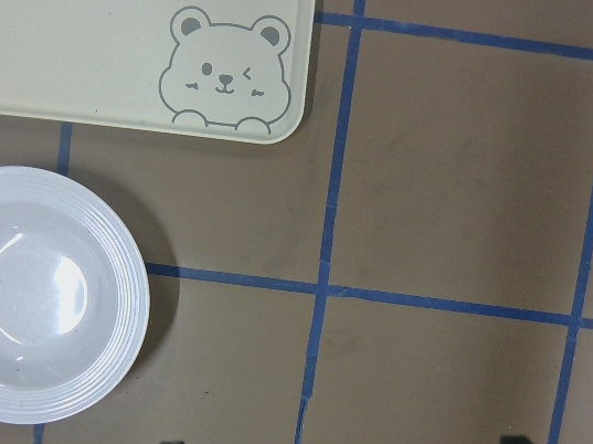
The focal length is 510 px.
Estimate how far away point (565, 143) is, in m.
0.460
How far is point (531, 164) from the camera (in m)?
0.461
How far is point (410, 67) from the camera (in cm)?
45.3
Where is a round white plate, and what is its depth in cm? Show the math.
Pixel: (48, 292)
Opposite edges: (47, 171), (47, 421)
Apparent span = 421 − 171 = 250 px
Physical span ≈ 21.7 cm
Distance from the camera = focal length × physical span / apparent span = 510 × 21.7 / 250 = 44.3 cm
